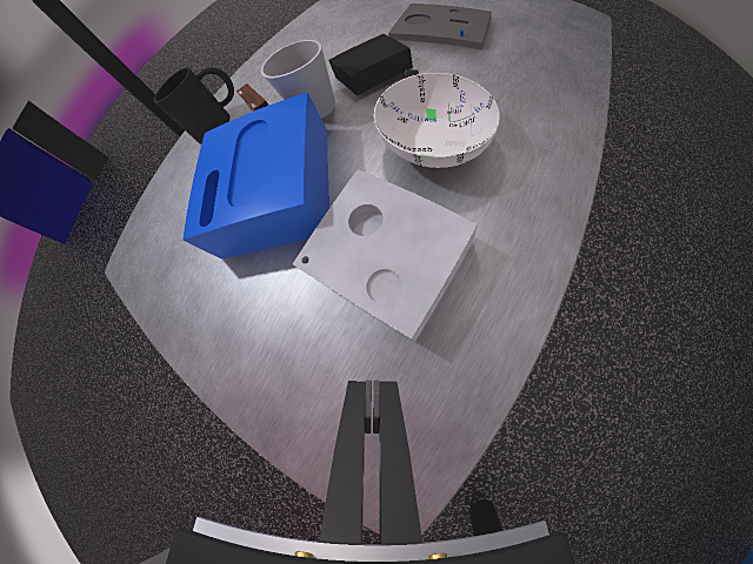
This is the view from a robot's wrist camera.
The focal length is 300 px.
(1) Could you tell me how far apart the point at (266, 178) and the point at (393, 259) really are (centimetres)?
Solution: ~14cm.
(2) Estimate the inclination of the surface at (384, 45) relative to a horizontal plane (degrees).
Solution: ~0 deg.
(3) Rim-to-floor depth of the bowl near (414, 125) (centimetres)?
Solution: ~5cm.
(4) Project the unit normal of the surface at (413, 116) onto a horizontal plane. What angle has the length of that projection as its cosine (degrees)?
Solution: ~50 deg.
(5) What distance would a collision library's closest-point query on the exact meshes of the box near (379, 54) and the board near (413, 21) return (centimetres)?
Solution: ~4cm.
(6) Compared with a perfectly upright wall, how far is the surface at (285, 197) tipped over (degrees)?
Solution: ~90 deg.
